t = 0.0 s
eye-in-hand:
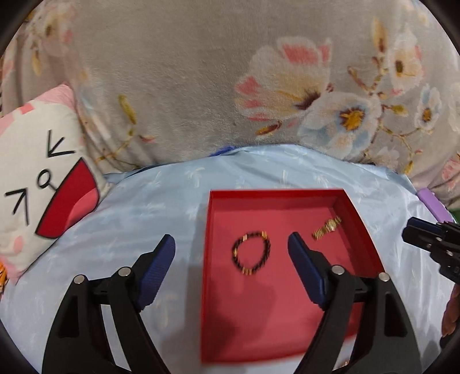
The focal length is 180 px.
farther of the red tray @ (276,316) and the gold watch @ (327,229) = gold watch
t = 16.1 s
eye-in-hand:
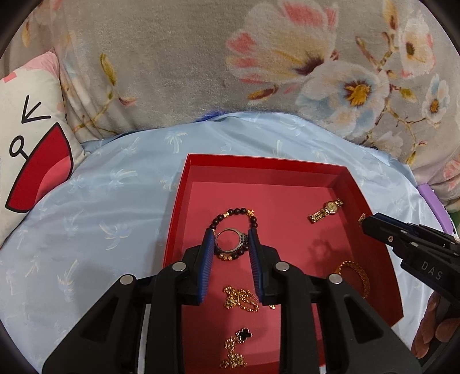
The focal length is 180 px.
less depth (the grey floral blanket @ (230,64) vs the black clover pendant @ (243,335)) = black clover pendant
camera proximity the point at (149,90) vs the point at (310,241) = point at (310,241)
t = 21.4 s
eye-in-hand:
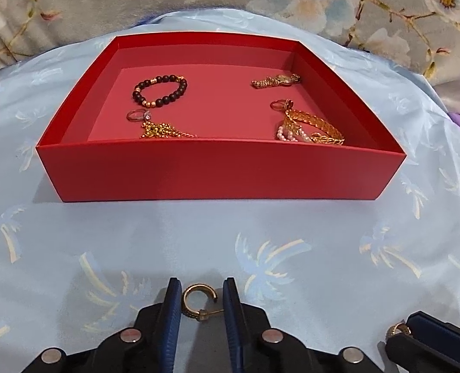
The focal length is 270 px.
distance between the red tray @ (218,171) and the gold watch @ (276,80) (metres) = 0.206
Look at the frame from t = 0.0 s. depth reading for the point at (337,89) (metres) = 0.260
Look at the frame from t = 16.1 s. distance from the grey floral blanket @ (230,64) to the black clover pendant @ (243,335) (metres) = 0.358
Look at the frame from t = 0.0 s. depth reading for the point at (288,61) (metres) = 0.233
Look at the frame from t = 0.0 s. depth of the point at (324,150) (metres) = 0.374
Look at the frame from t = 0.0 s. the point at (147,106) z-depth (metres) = 0.292
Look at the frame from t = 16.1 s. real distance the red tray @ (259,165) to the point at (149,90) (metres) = 0.239
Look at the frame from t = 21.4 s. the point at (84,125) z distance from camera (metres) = 0.194
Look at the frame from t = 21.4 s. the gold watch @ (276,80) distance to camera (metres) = 0.305
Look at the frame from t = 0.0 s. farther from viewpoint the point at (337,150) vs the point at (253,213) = point at (337,150)
